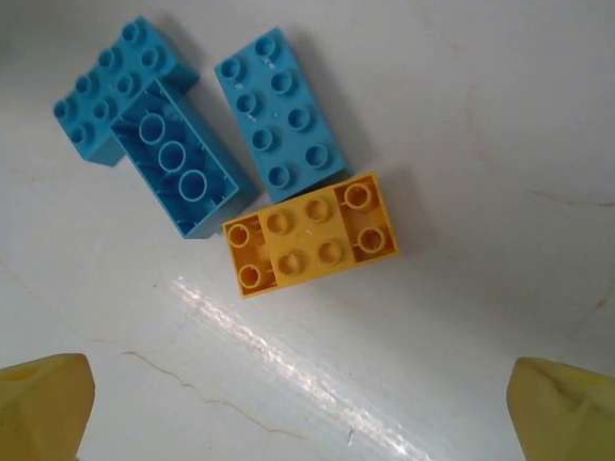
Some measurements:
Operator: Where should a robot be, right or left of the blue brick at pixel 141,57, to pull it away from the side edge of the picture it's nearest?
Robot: right
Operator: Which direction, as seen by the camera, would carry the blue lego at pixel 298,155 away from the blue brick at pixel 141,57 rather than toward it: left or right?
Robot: right
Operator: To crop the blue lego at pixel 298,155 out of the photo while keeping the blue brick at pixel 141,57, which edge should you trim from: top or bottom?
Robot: bottom
